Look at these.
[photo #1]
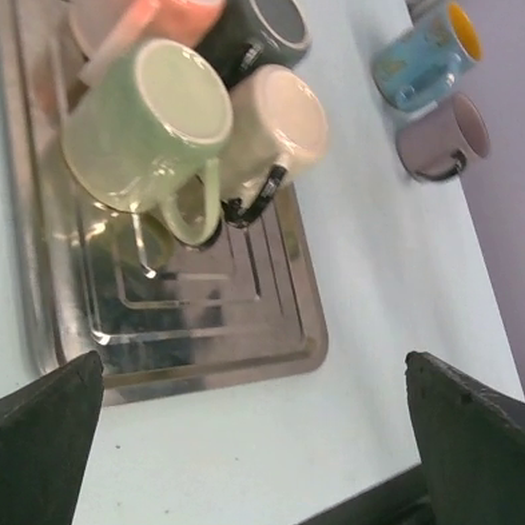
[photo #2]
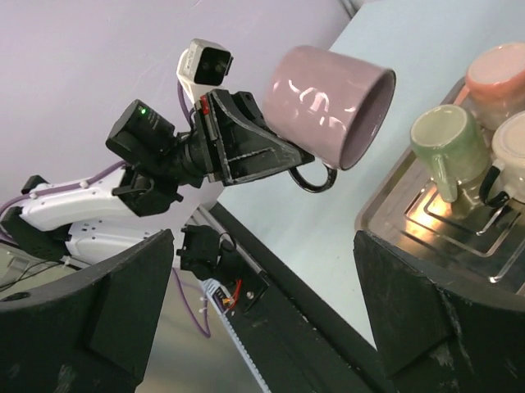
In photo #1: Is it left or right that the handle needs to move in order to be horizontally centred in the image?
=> Right
